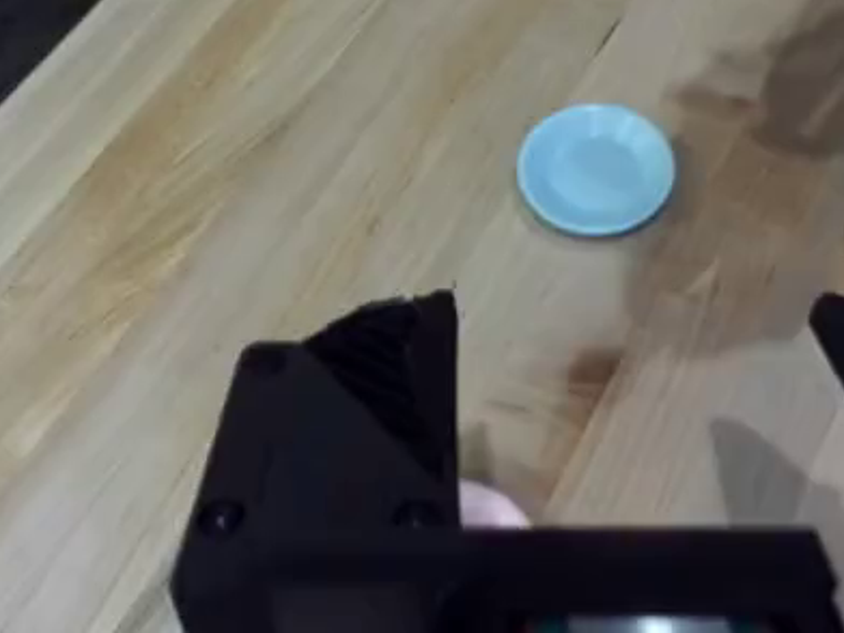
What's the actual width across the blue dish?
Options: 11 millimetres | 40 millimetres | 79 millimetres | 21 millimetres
79 millimetres

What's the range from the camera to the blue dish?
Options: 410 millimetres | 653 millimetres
410 millimetres

